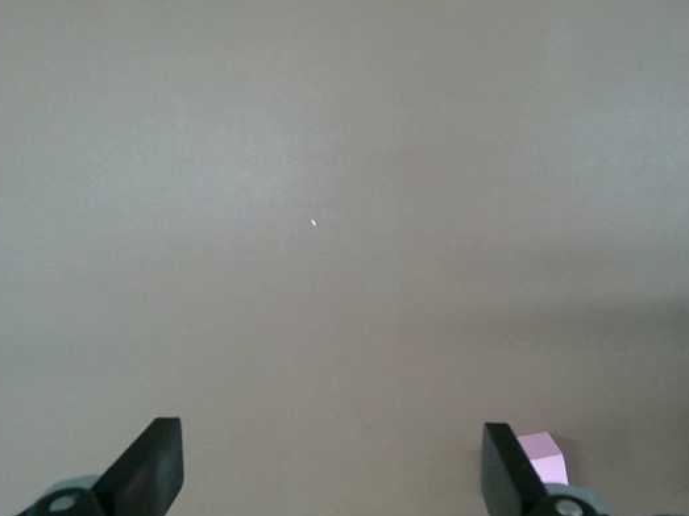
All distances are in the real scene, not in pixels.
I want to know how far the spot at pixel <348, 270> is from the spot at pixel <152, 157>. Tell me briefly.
285 mm

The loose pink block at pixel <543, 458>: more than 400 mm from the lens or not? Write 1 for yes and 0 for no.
1

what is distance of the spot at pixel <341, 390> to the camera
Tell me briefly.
Approximately 662 mm.

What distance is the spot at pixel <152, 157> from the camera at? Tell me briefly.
It's about 650 mm away.

